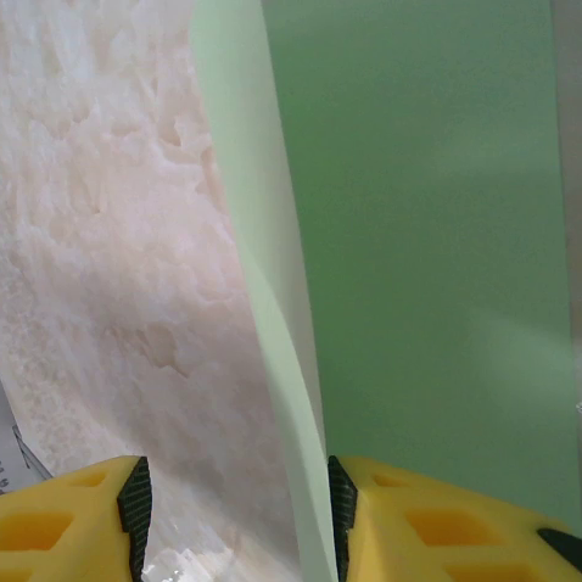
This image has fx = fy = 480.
> Determine the lateral and vertical displacement of the end effector required to align it with the thin light green paper sheet located at (229, 42) in the gripper frame.
A) left: 0.2 cm; down: 7.9 cm
B) left: 0.2 cm; up: 7.9 cm
B
> How much more must the gripper move forward for its fingers to be level with the thin light green paper sheet located at (229, 42)?
A) 17.2 cm
B) 8.8 cm
C) 4.5 cm
D) 33.7 cm
B
